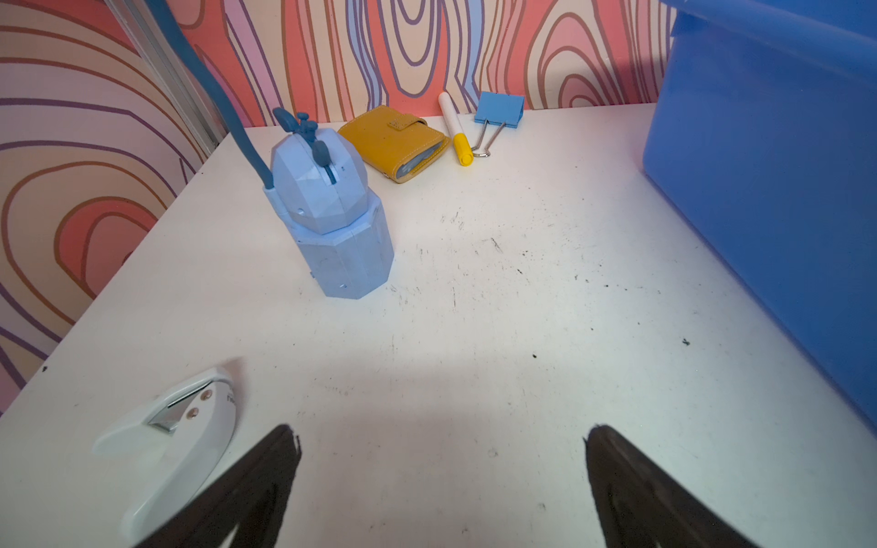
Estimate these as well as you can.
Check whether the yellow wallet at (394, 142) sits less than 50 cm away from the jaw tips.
yes
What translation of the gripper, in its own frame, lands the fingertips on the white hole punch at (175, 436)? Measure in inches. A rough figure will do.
left by 5 in, down by 2 in, forward by 1 in
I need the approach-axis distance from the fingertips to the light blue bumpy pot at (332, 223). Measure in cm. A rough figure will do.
10 cm
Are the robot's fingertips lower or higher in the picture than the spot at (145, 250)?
lower
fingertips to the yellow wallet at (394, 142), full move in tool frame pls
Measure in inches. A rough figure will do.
left by 2 in, up by 2 in, forward by 10 in
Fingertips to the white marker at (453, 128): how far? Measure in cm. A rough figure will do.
31 cm
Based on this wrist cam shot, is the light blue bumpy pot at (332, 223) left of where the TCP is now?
yes
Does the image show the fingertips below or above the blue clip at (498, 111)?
below
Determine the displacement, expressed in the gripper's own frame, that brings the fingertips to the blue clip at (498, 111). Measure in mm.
right by 67 mm, up by 81 mm, forward by 326 mm
